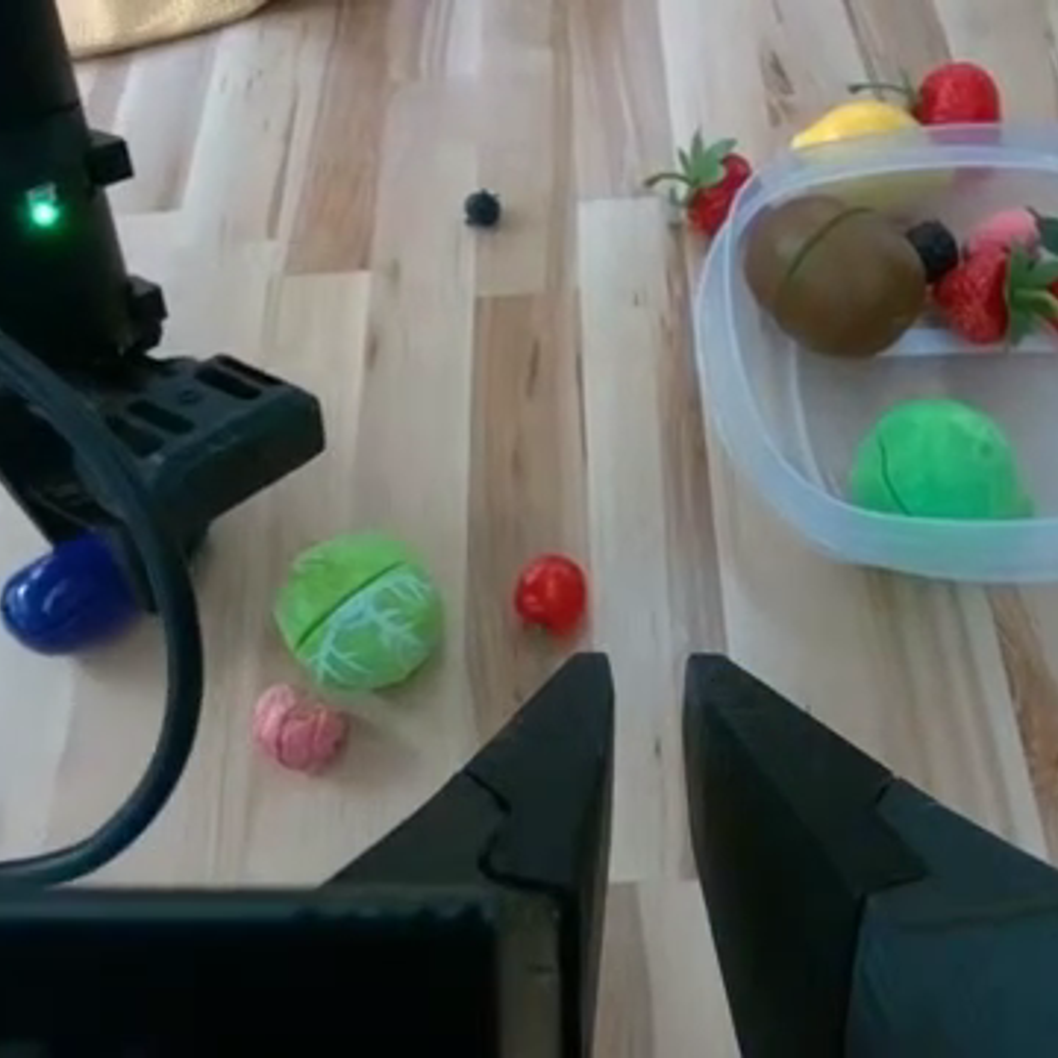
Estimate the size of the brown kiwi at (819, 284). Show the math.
True span ≈ 5.5 cm
Edge pixels: (778, 326), (888, 216)
Apparent span = √((888 - 778)² + (326 - 216)²) = 156 px
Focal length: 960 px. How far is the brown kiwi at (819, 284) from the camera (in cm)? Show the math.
Distance = focal length × true span / apparent span = 960 × 5.5 / 156 = 33.8 cm
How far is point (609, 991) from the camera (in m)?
0.271
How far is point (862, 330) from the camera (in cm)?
33.8
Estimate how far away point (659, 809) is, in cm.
29.2
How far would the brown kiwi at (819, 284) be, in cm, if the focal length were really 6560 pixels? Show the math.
Distance = focal length × true span / apparent span = 6560 × 5.5 / 156 = 231.3 cm
